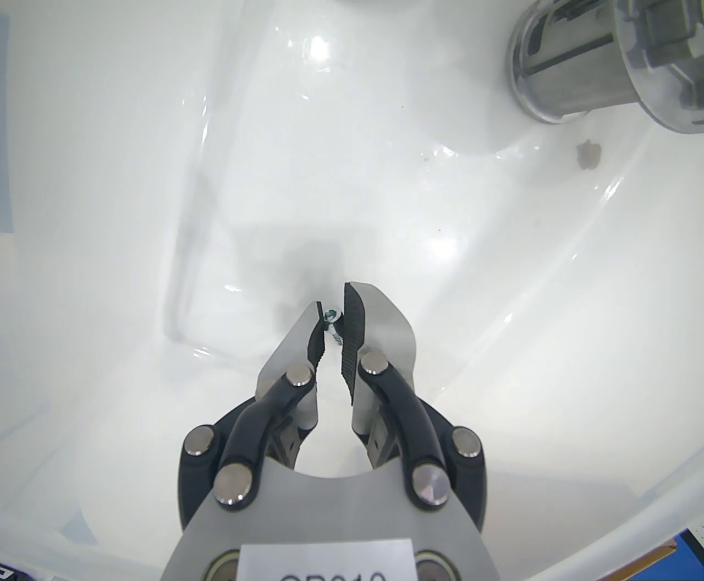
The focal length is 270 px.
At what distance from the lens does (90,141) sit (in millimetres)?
102

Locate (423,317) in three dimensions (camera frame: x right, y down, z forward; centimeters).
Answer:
(4.3, 1.7, 14.4)

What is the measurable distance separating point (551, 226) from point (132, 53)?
0.640 feet

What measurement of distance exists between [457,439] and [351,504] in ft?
0.101

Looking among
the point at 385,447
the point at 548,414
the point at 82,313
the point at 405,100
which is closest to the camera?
the point at 385,447

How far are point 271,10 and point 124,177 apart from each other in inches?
3.50

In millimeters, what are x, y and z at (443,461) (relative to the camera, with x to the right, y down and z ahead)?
(23, 41, 61)

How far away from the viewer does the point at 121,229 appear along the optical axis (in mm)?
118

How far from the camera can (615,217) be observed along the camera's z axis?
0.121 m

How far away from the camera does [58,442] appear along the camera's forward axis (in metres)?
0.181

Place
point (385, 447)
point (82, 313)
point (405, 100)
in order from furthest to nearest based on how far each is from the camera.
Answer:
point (82, 313) → point (405, 100) → point (385, 447)

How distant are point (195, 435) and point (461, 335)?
0.134m

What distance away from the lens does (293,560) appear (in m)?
0.046

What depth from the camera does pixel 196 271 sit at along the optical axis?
5.06 inches

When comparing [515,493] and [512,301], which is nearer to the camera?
[512,301]

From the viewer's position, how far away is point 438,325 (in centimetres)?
14.7

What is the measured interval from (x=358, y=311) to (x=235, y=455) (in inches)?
2.39

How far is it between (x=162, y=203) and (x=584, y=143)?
191 millimetres

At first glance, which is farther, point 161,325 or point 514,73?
point 161,325

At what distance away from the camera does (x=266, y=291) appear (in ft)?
0.441

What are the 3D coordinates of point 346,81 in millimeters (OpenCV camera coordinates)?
(1, -79, 96)

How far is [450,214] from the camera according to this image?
12.1 cm
